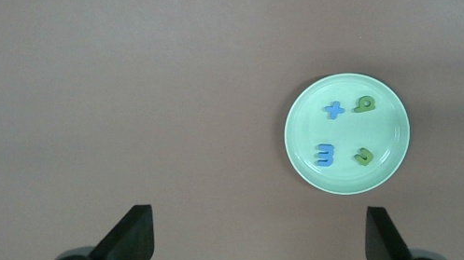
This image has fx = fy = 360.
Estimate the green plate at (x=346, y=124)'s real width, not how big it looks in the image. Use inches. No need to be exact. Tell me briefly.
Answer: Something like 8in.
What's the depth of the green plate at (x=346, y=124) in this frame? Use inches. No need to be exact. Tell me briefly.
Answer: 24in.
